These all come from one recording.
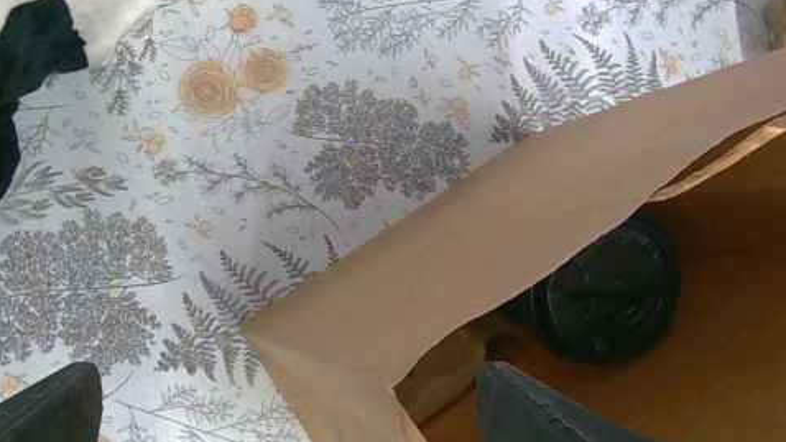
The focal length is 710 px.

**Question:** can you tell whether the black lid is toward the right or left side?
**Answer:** Right

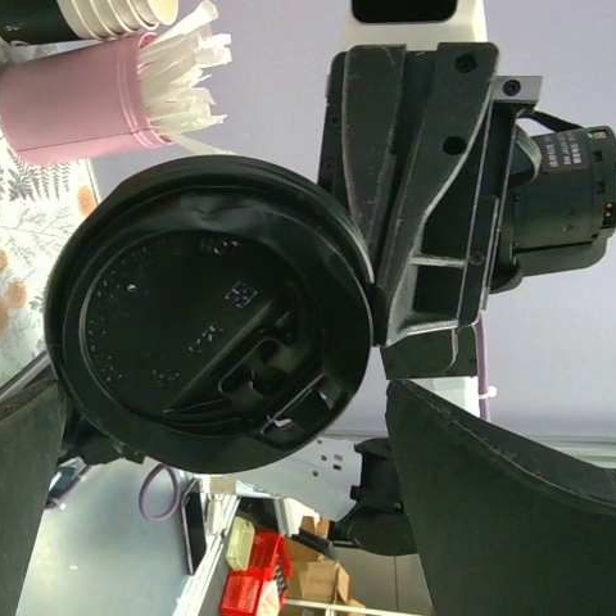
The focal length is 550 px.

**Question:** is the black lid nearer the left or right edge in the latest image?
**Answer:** Left

